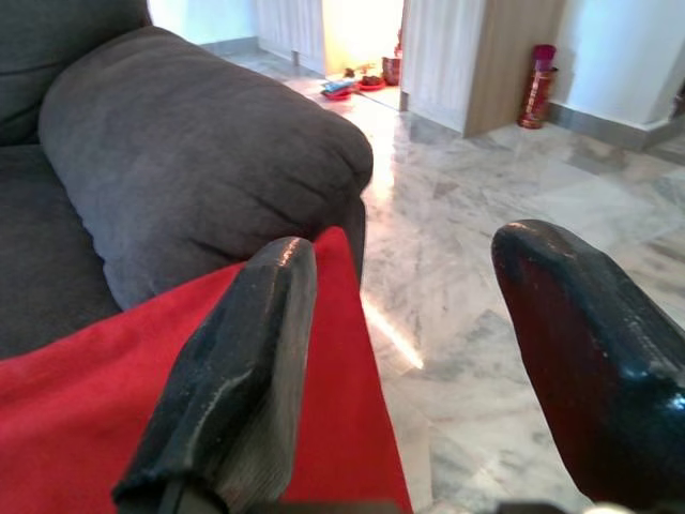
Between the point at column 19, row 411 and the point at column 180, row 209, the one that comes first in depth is the point at column 19, row 411.
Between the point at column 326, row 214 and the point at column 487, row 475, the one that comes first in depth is the point at column 326, row 214.
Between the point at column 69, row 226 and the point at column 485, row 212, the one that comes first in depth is the point at column 69, row 226.
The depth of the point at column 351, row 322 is 36.9cm.
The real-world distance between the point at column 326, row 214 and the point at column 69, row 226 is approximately 29.8cm.
